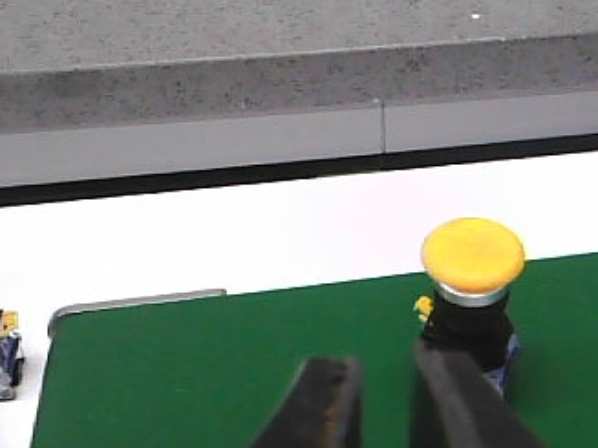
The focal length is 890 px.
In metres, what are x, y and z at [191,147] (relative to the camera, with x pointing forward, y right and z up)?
(0.594, -0.070, 0.050)

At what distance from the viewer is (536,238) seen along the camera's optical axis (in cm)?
54.0

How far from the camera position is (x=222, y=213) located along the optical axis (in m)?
0.582

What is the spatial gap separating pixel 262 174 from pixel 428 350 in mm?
266

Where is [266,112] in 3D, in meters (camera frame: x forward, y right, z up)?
(0.573, -0.021, 0.071)

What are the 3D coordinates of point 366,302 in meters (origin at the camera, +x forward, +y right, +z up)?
(0.410, 0.031, -0.036)

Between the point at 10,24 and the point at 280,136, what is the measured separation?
0.186 meters

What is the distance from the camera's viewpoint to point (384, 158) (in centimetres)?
61.2

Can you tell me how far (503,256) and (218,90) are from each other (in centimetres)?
27.8

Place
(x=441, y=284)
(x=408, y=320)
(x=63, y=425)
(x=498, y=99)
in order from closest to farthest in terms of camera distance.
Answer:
(x=441, y=284)
(x=63, y=425)
(x=408, y=320)
(x=498, y=99)

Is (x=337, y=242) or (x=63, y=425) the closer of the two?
(x=63, y=425)

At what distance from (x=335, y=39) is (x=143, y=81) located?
11.9 centimetres

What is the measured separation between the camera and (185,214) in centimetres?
58.3

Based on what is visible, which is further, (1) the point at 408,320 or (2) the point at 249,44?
(2) the point at 249,44

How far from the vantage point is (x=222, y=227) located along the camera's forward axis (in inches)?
22.47

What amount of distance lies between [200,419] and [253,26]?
29.2 centimetres

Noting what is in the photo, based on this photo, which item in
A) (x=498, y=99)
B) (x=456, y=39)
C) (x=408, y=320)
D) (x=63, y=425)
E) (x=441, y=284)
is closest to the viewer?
(x=441, y=284)

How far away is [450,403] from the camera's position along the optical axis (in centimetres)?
10.0

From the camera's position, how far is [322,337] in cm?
39.6

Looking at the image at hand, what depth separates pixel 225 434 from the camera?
1.186ft

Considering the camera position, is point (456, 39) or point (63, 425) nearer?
point (63, 425)

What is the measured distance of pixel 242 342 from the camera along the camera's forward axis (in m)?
0.398

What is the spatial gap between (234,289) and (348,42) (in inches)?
6.54
